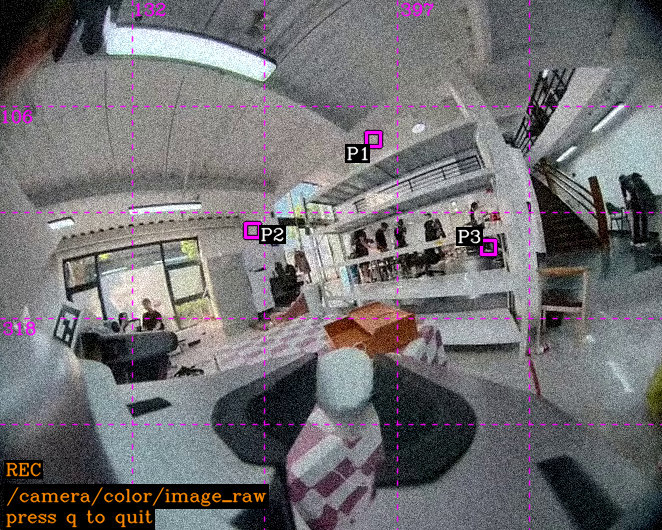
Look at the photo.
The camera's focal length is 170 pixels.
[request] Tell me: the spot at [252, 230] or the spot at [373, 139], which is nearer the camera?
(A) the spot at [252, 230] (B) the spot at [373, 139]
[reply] (A) the spot at [252, 230]
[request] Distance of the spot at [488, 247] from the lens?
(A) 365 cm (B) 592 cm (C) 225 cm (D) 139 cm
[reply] (A) 365 cm
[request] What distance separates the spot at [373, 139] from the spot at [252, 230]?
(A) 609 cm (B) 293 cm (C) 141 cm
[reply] (A) 609 cm
